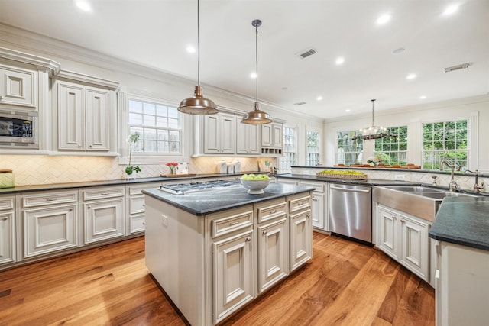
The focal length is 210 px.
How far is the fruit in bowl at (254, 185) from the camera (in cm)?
210.9
